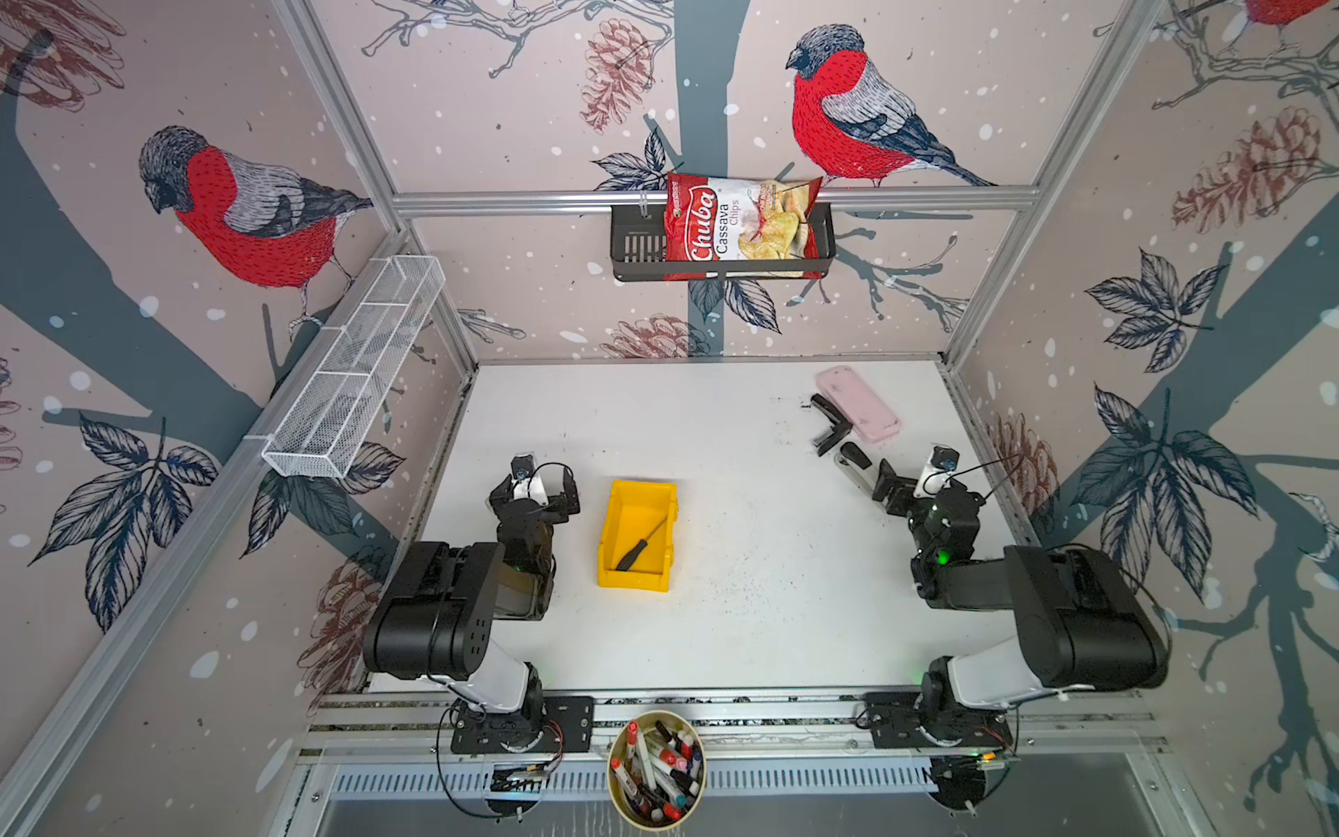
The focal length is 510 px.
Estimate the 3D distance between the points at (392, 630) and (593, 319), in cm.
84.2
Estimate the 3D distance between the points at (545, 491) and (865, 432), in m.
0.663
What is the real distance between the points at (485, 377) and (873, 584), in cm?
96.2
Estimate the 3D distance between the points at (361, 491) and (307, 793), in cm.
42.8
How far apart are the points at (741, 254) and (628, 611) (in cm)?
64.7
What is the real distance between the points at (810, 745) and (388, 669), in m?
0.588
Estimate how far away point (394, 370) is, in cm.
79.3
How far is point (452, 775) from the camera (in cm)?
71.2
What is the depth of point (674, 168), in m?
0.938
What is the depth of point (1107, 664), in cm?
44.2
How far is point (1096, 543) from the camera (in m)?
0.839
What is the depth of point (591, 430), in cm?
109.4
